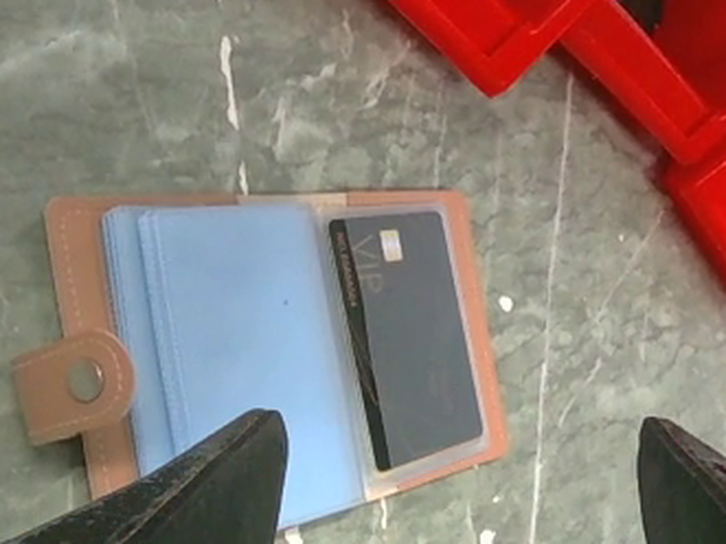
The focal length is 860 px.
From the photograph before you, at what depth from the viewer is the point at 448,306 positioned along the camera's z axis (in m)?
0.316

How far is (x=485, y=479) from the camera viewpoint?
0.326m

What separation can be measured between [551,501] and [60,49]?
0.802 feet

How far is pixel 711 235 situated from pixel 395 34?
203mm

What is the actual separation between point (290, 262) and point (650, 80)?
0.211 metres

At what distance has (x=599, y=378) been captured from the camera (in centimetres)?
38.4

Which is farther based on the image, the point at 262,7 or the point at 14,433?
the point at 262,7

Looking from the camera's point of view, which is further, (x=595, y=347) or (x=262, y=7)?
(x=595, y=347)

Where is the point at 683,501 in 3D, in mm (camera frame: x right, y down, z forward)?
(44, 31, 111)

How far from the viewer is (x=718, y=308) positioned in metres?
0.465

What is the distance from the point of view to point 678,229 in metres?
0.453

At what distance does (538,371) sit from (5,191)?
0.214 metres

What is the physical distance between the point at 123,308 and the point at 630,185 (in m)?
0.281

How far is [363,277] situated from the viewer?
293 millimetres

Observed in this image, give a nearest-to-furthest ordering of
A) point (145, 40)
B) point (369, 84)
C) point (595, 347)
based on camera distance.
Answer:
point (145, 40) → point (369, 84) → point (595, 347)

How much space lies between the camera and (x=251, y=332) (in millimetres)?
257

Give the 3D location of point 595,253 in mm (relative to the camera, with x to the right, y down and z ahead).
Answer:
(110, -9, 399)

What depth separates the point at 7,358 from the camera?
228 mm

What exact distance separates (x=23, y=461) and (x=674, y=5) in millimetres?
401

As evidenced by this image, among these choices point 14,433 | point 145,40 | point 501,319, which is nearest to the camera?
point 14,433

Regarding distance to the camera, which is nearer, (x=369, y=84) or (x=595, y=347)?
(x=369, y=84)

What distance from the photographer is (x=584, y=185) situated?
0.404m

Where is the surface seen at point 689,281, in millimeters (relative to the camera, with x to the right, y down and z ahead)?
(178, 5, 451)
